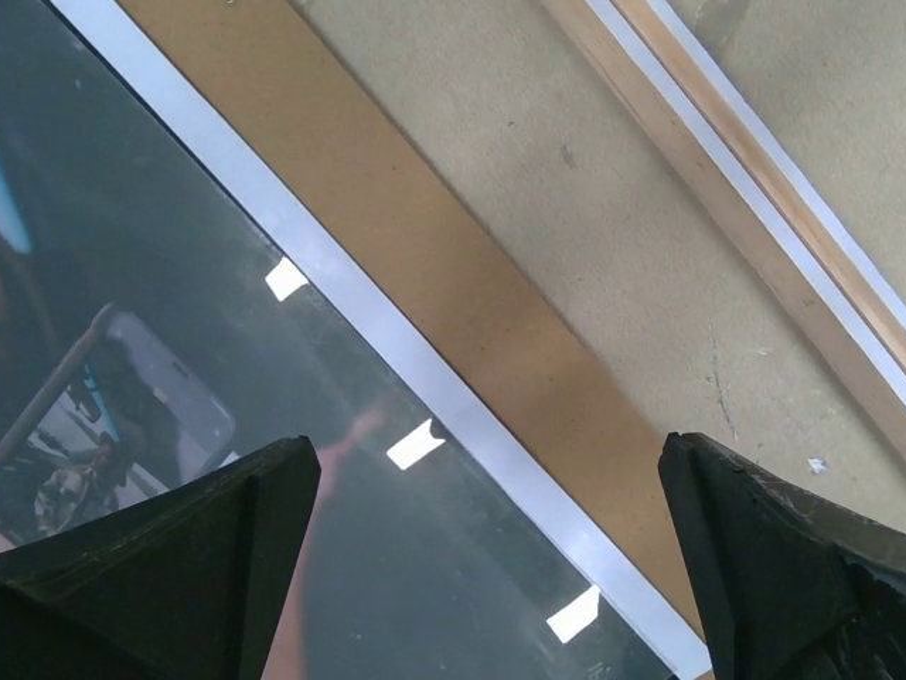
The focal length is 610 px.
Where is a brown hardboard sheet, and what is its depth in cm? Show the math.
Pixel: (242, 46)
Endpoints: (406, 315), (490, 238)
Size in the image = √((490 − 406)² + (315 − 238)²) = 114 px
Physical size ≈ 4.0 cm
Depth = focal length × physical size / size in the image = 610 × 4.0 / 114 = 21.4 cm
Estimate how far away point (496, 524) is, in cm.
22.3
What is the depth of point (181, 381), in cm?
22.4
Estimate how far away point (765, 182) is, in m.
0.201
